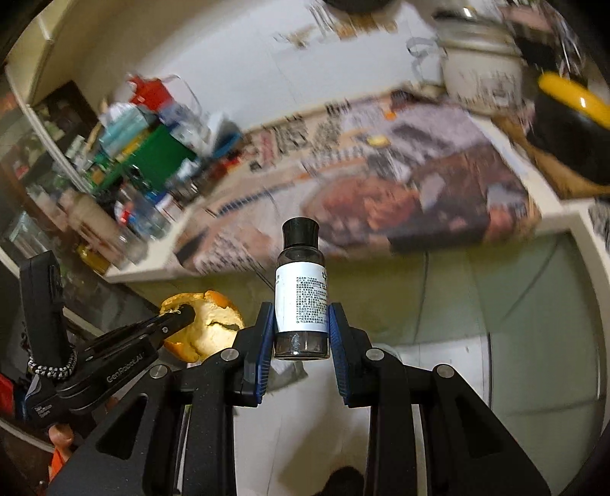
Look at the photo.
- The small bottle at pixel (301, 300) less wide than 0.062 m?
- yes
